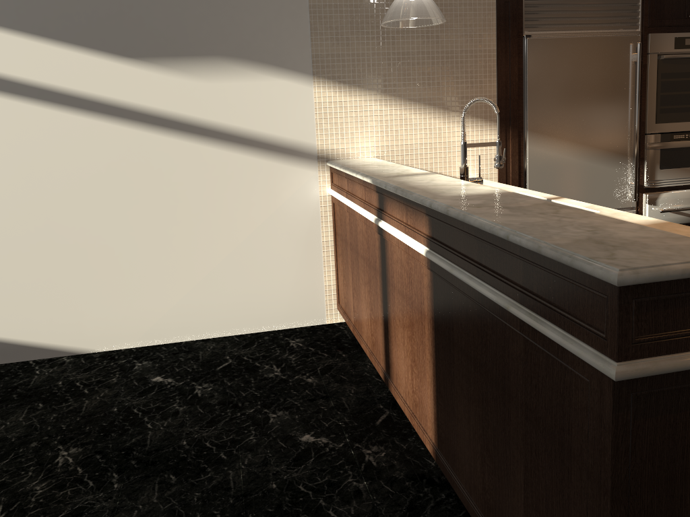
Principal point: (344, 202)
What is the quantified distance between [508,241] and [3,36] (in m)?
3.14

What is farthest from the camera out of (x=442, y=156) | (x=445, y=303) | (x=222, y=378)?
(x=442, y=156)

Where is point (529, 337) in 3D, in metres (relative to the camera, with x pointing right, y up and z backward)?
(0.45, -0.33, -1.45)

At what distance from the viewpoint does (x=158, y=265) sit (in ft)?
12.1

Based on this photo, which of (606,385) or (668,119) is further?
(668,119)

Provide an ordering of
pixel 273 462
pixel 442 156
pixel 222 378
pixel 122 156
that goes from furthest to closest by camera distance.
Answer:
1. pixel 442 156
2. pixel 122 156
3. pixel 222 378
4. pixel 273 462

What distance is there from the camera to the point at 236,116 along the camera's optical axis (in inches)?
145

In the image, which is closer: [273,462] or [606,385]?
[606,385]

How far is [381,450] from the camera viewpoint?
2.48m

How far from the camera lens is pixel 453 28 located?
389 centimetres

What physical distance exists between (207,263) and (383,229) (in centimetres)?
152

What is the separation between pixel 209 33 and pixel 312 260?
5.12ft

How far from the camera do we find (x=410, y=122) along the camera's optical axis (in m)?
3.91

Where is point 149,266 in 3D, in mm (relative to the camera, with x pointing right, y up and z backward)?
(-1213, -396, -3685)

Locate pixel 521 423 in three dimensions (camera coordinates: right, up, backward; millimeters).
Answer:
(457, -575, -1543)

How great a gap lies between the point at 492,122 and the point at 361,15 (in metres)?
1.14

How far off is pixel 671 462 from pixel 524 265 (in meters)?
0.50

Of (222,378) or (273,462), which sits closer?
(273,462)

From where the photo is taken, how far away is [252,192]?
12.3 feet

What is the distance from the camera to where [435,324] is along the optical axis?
2.13 m

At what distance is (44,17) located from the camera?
337cm

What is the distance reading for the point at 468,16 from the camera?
153 inches

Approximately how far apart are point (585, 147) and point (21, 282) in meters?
3.79
